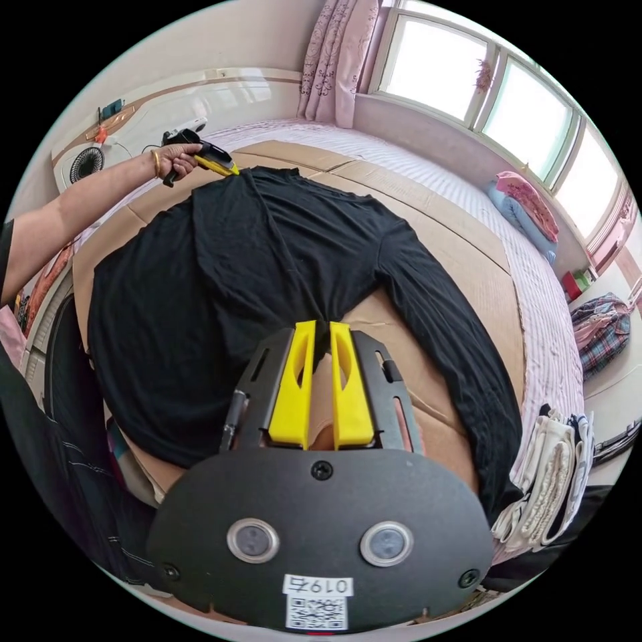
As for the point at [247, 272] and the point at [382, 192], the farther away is the point at [382, 192].
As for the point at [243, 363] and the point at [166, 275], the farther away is the point at [166, 275].
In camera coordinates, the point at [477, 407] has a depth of 203 mm.
